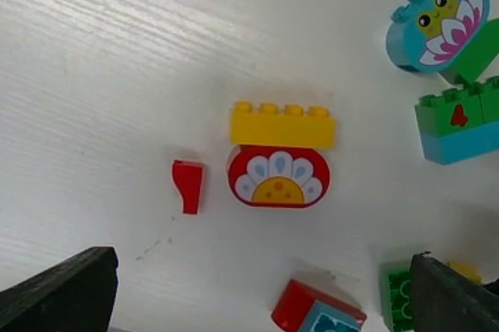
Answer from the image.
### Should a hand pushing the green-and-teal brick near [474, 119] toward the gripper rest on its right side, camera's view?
Yes.

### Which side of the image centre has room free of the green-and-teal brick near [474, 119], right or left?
Left.

